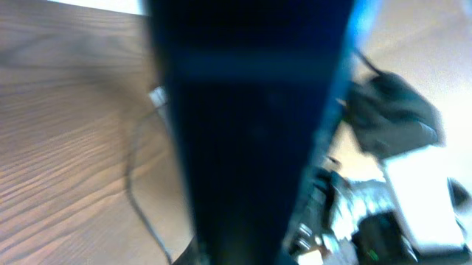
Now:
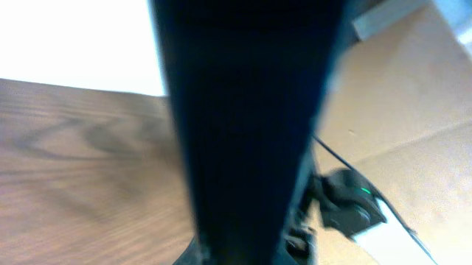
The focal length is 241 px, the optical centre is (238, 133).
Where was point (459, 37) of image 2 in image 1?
out of view
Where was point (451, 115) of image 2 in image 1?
[416, 21]
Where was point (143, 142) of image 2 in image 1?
[12, 69]
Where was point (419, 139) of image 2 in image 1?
[380, 51]
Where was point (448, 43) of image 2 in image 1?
out of view
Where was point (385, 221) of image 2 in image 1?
moved
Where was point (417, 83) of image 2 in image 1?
out of view
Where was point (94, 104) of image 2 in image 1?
out of view
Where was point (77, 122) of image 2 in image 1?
out of view
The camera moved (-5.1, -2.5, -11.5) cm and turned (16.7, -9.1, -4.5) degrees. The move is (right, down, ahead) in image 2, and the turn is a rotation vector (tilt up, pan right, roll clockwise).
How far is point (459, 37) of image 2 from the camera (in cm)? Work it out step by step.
Same point in image 1: out of view, so can't triangulate
Estimated depth ≈ 77.1 cm
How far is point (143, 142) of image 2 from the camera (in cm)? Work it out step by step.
Same point in image 1: (12, 69)
Lens distortion: small
Corrected for the turn = (12, 69) rotated by (-16.7, 9.1, 4.5) degrees = (84, 130)
Disparity in x = 84 - 143 = -59 px
Pixels from centre = 84 - 238 = -154 px
Depth = (focal length × move right - pixels from centre × move ahead) / disparity = (241 × (-5.1) - (-154) × (-11.5)) / (-59) = (-1229.1 - 1771) / (-59) = -3000.1 / (-59) = 50.8 cm
